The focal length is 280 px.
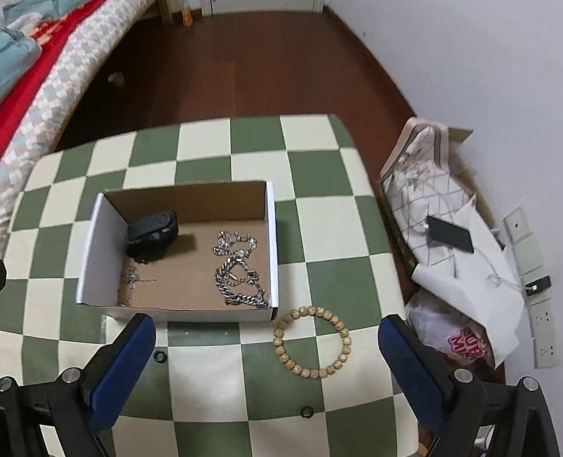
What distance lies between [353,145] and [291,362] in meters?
0.31

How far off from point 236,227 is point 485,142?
32.08 inches

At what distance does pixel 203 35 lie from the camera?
4.698ft

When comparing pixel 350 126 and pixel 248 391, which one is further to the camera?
pixel 350 126

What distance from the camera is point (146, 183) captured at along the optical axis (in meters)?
0.34

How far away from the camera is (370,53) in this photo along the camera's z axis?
1.28 m

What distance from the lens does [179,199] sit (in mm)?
272

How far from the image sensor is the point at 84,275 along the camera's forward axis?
205 mm

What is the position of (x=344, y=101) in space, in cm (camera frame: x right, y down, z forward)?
(28.7, -57.2, 113.6)

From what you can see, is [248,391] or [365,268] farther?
[365,268]

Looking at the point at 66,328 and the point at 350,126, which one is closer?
the point at 66,328

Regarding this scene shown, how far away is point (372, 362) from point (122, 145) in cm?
45.4

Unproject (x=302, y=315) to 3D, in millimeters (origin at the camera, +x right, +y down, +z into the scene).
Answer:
(22, 89, 272)

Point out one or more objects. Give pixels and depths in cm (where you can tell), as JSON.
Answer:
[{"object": "open cardboard box", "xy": [270, 243], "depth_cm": 23.2}, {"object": "black band", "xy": [151, 233]}, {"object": "thin necklace", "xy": [129, 277]}, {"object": "green-and-cream checkered table", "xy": [223, 382], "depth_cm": 23.8}, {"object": "silver chain", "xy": [239, 274]}, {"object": "wooden bead bracelet", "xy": [311, 341]}]

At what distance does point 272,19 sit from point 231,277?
2.05 metres

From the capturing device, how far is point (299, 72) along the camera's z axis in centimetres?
122.6

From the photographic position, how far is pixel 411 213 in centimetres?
64.2

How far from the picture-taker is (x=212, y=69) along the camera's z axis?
1213 mm
